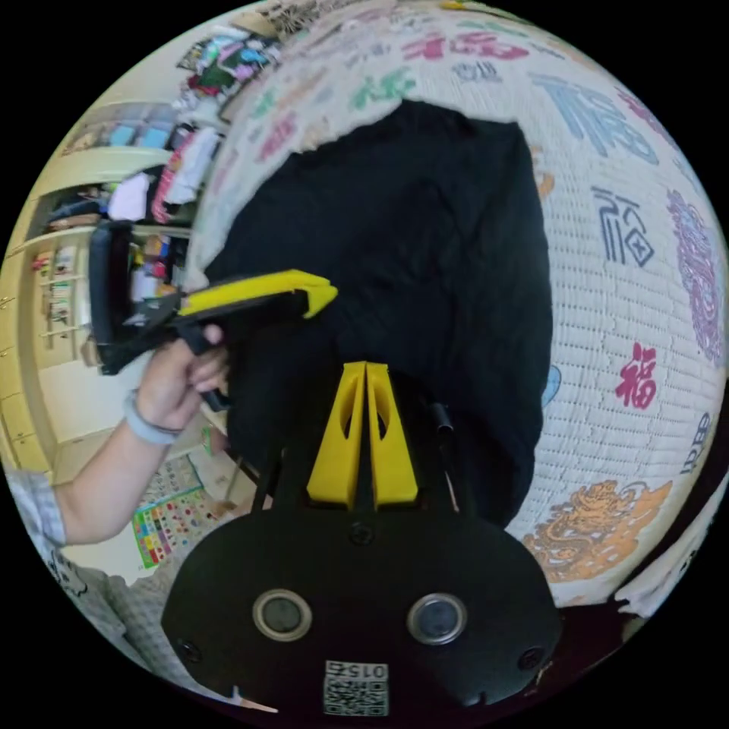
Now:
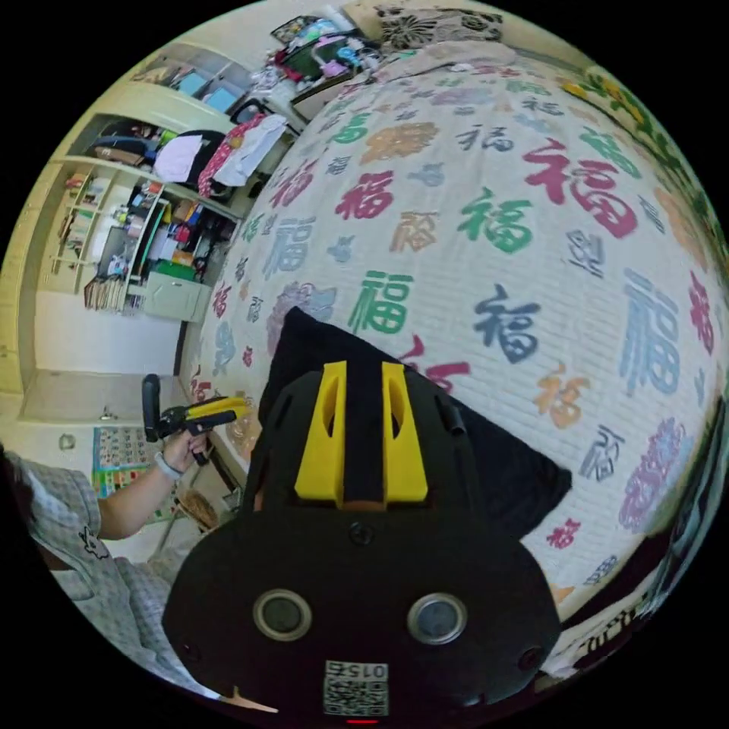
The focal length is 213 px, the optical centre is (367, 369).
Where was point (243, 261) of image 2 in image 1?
[200, 251]
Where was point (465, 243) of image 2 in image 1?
[356, 116]
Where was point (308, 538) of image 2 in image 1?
on the gripper
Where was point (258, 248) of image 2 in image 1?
[208, 232]
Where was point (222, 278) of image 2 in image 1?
[190, 277]
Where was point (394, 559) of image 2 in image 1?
on the gripper
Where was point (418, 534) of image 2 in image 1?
on the gripper
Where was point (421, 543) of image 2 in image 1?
on the gripper
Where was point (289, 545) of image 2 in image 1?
on the gripper
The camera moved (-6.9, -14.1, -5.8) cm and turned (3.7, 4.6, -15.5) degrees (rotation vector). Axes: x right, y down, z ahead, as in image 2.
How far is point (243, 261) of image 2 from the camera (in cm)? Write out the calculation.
Match in image 1: (200, 251)
Lens distortion: too large to triangulate
Estimated depth ≈ 51.5 cm
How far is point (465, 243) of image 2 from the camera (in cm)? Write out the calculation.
Match in image 1: (356, 116)
Lens distortion: too large to triangulate
Estimated depth ≈ 23.2 cm
